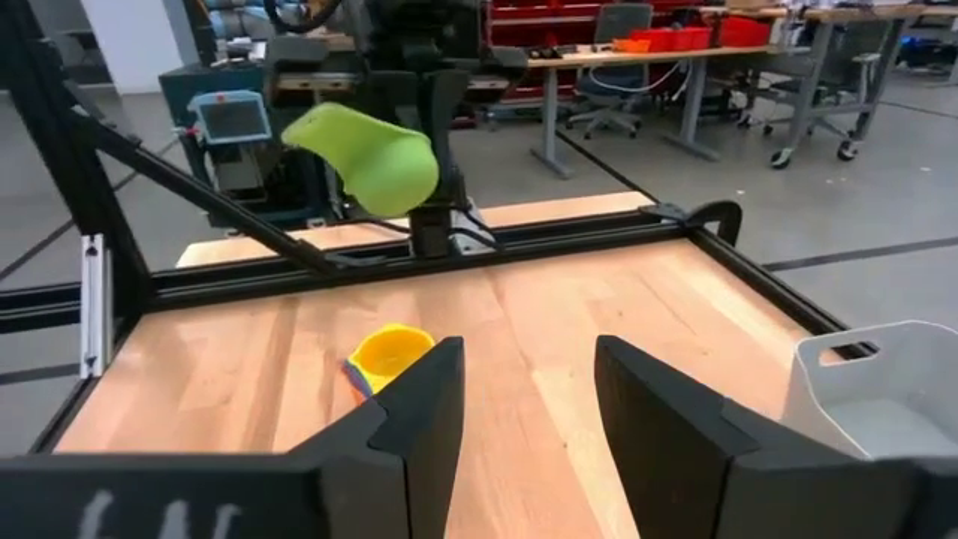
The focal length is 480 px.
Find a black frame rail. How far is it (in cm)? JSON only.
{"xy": [494, 246], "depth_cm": 64.2}
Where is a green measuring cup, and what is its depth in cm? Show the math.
Location: (367, 150)
Endpoints: (342, 181), (390, 122)
Span in the image = sqrt((390 - 342)^2 + (181 - 122)^2) = 76 px
Real span: about 4.5 cm
Depth = focal length * real span / span in the image = 480 * 4.5 / 76 = 28.4 cm
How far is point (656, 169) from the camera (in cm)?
326.5
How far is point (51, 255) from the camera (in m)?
2.577
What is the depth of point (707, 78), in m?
3.611
